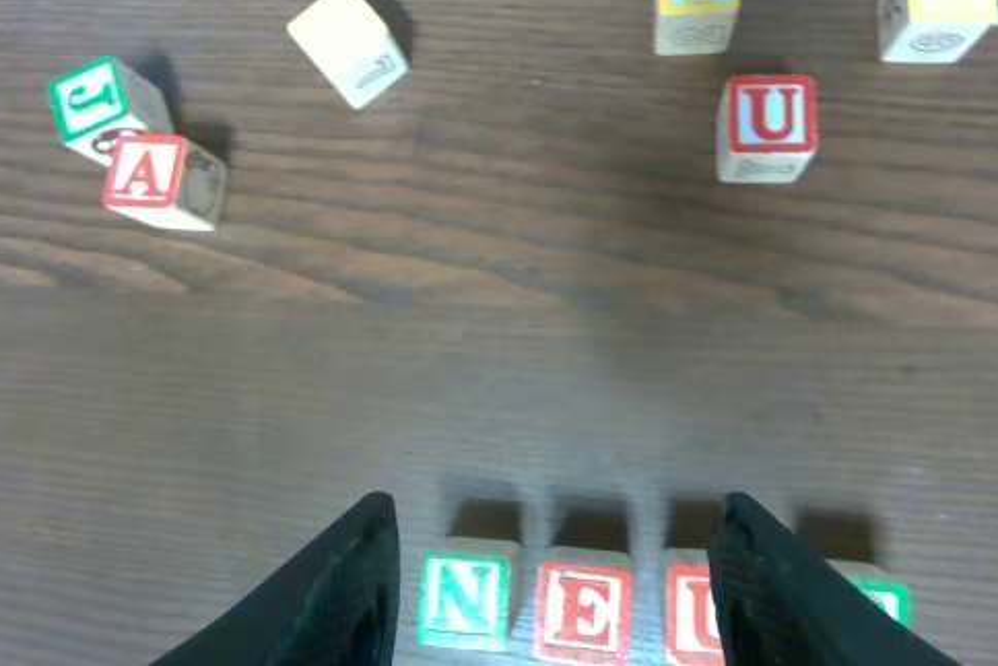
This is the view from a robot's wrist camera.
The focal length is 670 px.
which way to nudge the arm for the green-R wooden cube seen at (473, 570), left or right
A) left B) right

A

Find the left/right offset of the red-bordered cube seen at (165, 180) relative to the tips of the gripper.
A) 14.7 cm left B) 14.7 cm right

A

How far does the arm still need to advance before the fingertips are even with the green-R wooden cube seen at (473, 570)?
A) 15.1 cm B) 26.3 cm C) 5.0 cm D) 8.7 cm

D

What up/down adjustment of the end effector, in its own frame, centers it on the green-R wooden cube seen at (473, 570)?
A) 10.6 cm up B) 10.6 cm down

B

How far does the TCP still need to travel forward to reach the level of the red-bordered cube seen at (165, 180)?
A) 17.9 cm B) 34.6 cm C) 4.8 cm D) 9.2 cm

A

